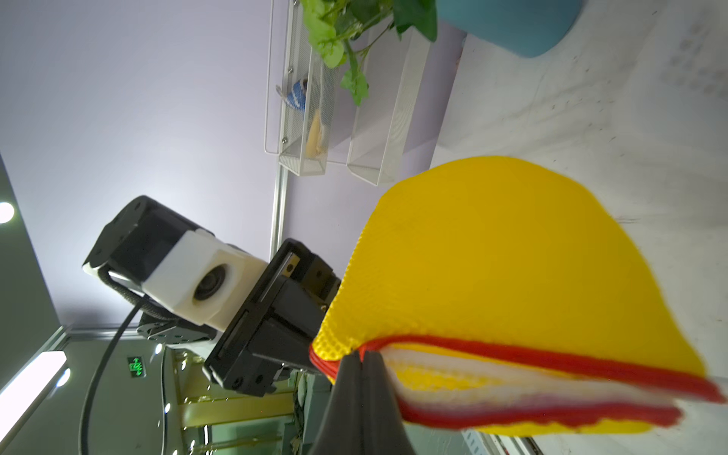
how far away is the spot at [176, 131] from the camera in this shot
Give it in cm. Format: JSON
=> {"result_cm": 57.0}
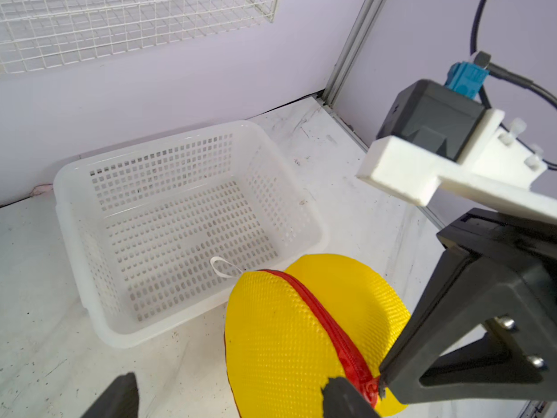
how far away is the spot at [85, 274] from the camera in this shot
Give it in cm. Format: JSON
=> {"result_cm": 33.2}
